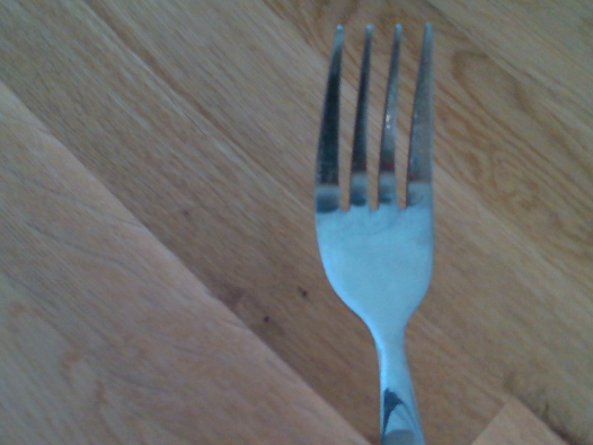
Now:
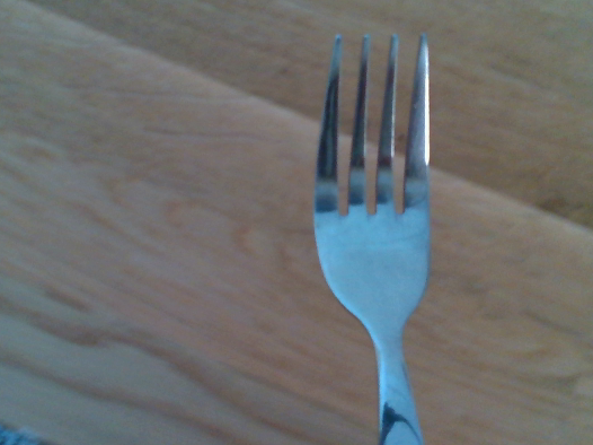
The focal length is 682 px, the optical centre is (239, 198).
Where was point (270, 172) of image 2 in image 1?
[126, 311]
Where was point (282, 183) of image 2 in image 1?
[132, 328]
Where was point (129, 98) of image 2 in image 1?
[28, 187]
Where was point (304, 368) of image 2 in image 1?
out of view
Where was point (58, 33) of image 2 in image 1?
out of view
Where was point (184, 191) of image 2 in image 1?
[36, 299]
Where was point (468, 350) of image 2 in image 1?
out of view
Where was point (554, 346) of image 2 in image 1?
out of view
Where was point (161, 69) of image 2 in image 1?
[71, 169]
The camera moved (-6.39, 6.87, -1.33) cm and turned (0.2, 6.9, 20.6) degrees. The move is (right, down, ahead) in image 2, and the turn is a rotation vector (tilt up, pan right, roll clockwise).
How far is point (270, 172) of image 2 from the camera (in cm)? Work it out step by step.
In image 1: (126, 311)
Lens distortion: small
Corrected for the turn = (126, 311) rotated by (-0.2, -6.9, -20.6) degrees = (90, 364)
Disparity in y = 364 - 172 = 192 px
Pixels from centre = 364 - 198 = 166 px
Depth = (focal length · move down - pixels from centre · move ahead) / disparity = (682 · 6.87 - 166 · (-1.33)) / 192 = (4685.34 - (-220.78)) / 192 = 4906.12 / 192 = 25.6 cm
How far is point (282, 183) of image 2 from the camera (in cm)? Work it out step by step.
In image 1: (132, 328)
Lens distortion: small
Corrected for the turn = (132, 328) rotated by (-0.2, -6.9, -20.6) degrees = (102, 378)
Disparity in y = 378 - 183 = 195 px
Pixels from centre = 378 - 198 = 180 px
Depth = (focal length · move down - pixels from centre · move ahead) / disparity = (682 · 6.87 - 180 · (-1.33)) / 195 = (4685.34 - (-239.4)) / 195 = 4924.74 / 195 = 25.3 cm
